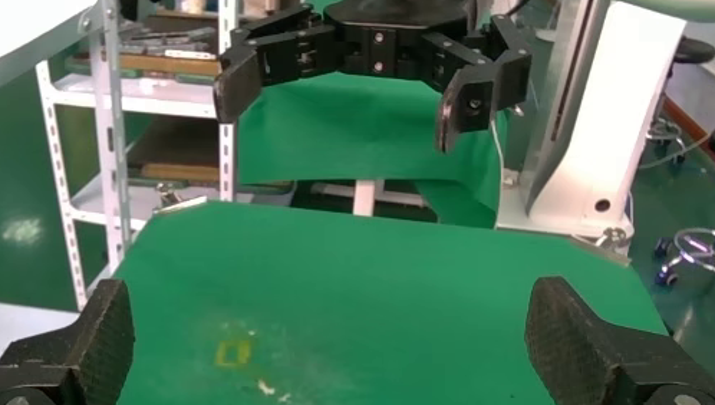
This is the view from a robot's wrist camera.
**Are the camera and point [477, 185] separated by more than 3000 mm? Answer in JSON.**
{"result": false}

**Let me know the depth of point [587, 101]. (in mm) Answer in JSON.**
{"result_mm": 1925}

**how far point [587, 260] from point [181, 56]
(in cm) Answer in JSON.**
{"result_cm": 111.0}

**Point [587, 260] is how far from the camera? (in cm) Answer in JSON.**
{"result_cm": 79.3}

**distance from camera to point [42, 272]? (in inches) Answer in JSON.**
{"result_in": 74.8}

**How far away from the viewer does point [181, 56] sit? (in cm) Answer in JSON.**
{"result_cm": 152.8}

